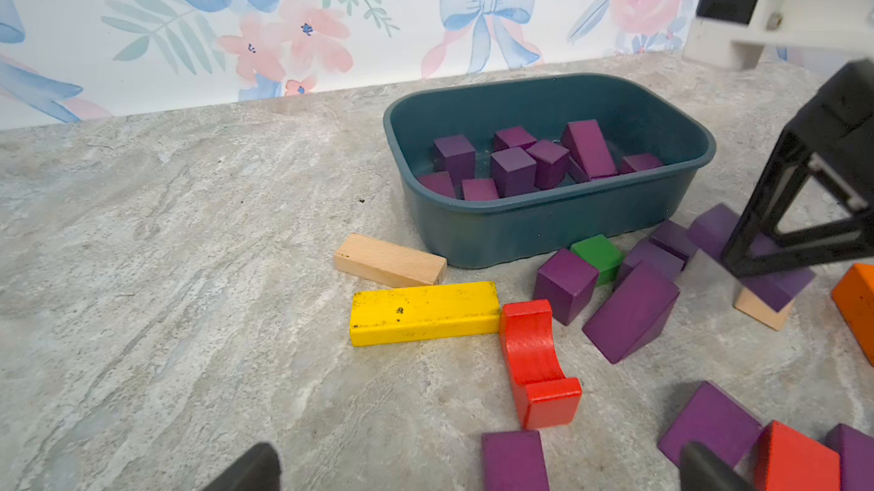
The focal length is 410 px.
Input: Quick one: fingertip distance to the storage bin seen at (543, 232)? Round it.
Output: 0.20 meters.
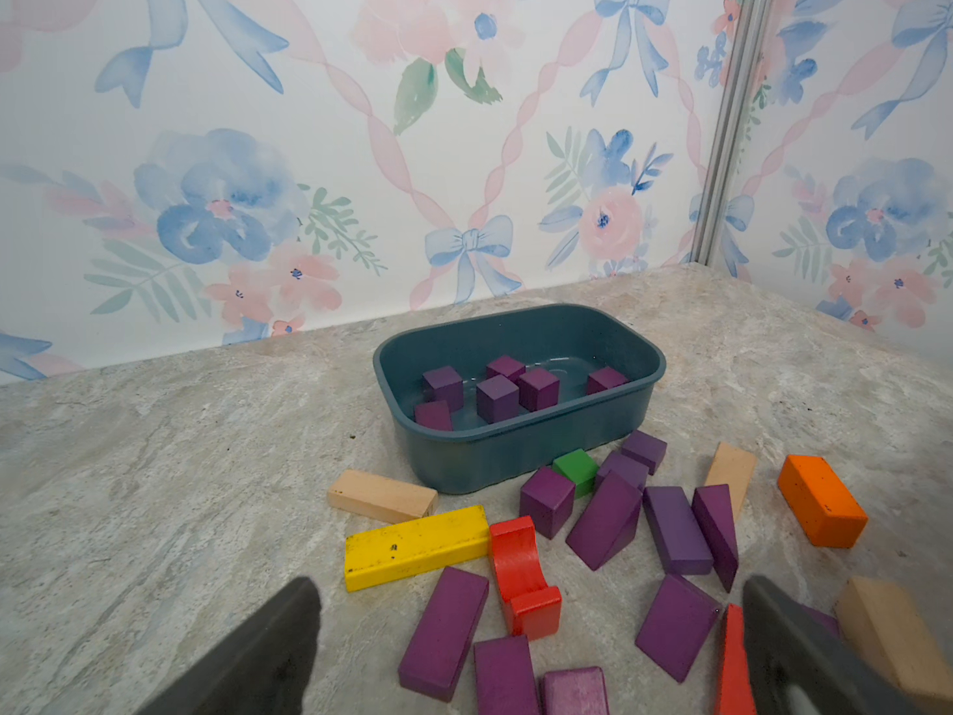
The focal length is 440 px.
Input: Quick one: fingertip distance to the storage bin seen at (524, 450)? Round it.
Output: 0.24 meters.
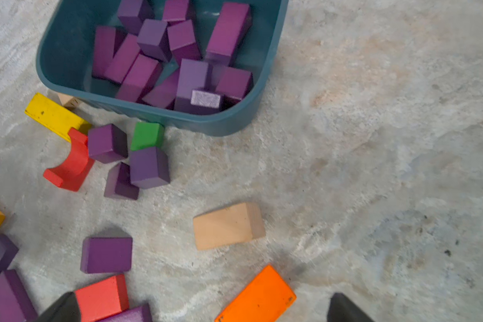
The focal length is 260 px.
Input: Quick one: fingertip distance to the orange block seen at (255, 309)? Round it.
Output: 0.13 meters.
